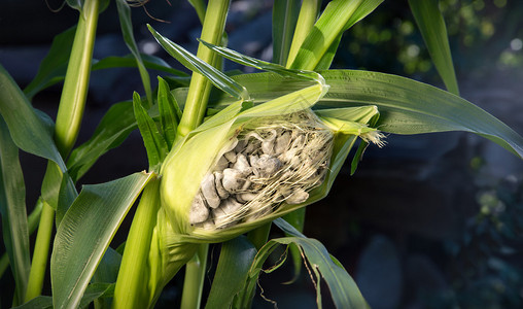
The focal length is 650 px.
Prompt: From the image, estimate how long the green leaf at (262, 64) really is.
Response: Estimated 10.6 cm.

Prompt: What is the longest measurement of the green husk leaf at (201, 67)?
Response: Approximately 10.3 cm.

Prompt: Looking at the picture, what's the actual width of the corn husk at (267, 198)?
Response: Maybe 10.3 cm.

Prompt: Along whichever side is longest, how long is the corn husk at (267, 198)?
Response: I'd put the corn husk at (267, 198) at 21.8 cm.

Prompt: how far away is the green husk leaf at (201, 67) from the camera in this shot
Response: Depth: 53.9 cm.

